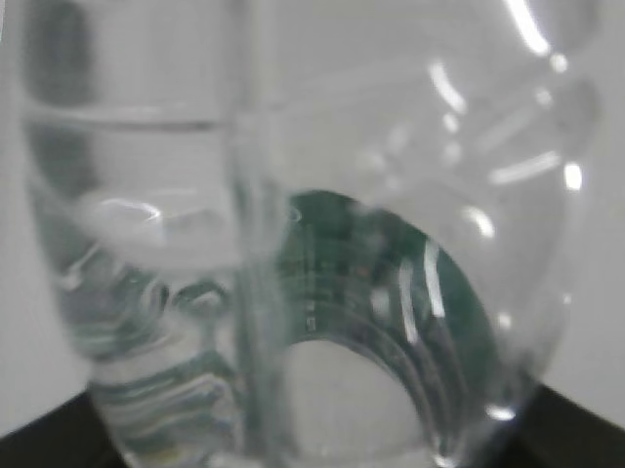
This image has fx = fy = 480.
[request] Tell me if the surface at 600,331 is nearer to the camera than 10 cm.
[reply] No.
[request] please estimate depth for the surface at 588,276
Use cm. Digits only.
[reply] 36.1
[request] How far back from the lens is the surface at 31,327 (cm)? Digits only.
[reply] 40.0
[request] Checking: how far is the surface at 12,344 from my camera right now (cm)? Digits only.
[reply] 39.7
